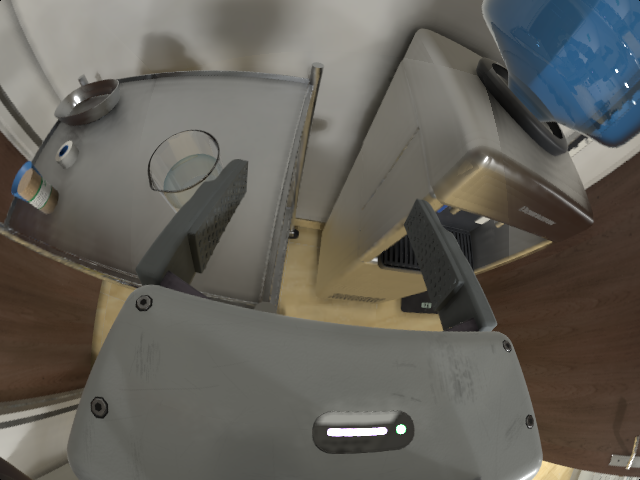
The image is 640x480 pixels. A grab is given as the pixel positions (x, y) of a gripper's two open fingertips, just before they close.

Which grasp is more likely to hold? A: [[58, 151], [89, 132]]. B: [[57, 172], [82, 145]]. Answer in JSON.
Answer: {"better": "B", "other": "misses"}

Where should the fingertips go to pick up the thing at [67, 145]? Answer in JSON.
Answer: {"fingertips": [[58, 170], [80, 143]]}

